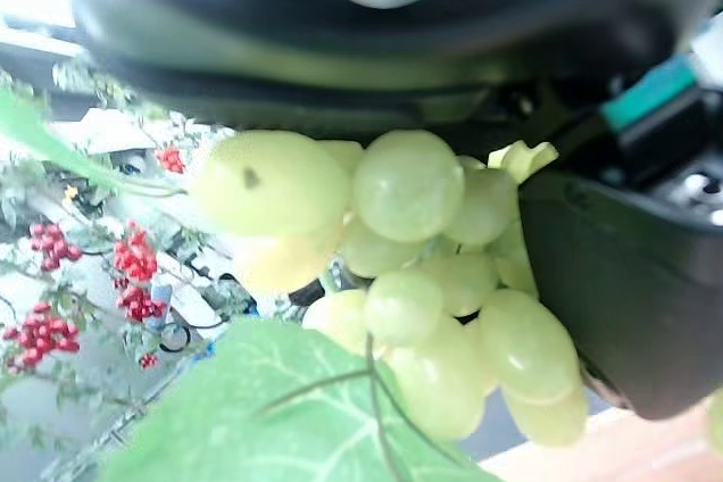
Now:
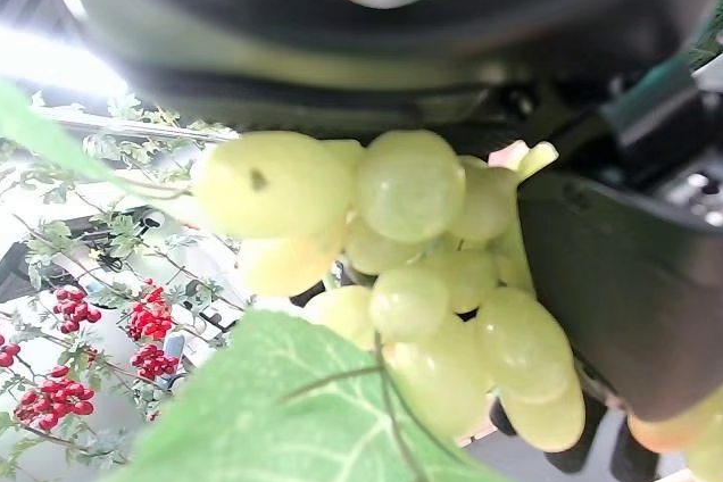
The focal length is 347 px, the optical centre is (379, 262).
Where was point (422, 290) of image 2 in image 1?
moved
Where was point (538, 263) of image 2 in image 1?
on the gripper
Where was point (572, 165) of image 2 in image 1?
on the gripper
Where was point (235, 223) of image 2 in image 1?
moved
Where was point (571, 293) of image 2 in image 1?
on the gripper
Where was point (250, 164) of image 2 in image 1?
moved
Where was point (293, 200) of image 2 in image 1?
moved
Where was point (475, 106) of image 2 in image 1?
on the gripper
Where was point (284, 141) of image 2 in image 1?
moved
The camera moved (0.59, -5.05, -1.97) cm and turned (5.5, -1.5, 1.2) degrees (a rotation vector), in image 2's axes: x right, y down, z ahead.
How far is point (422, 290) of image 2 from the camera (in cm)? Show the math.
In image 1: it moved, so can't triangulate
Depth ≈ 7.8 cm
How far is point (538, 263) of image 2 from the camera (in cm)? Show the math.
In image 1: it moves with the camera, so can't triangulate
Depth ≈ 7.5 cm
